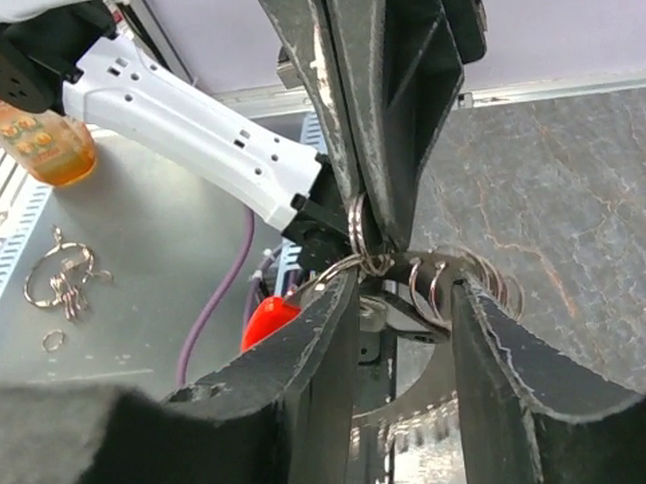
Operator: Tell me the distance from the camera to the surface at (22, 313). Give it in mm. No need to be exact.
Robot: 701
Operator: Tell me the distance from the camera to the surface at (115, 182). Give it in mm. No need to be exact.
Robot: 787
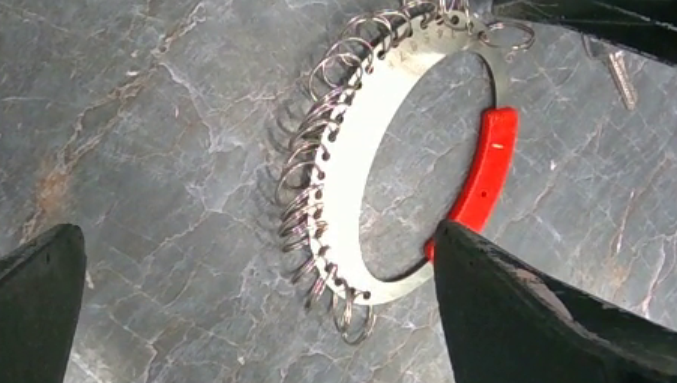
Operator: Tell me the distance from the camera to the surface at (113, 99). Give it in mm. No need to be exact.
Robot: 228
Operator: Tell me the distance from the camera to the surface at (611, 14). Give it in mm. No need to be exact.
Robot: 263
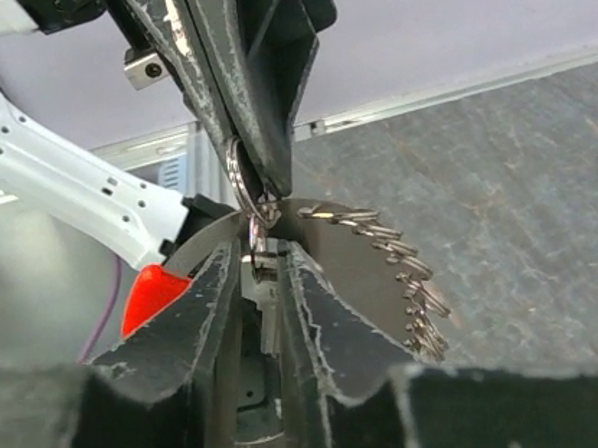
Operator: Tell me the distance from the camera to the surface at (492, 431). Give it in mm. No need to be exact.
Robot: 33
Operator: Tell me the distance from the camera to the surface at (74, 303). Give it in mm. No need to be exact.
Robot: 686
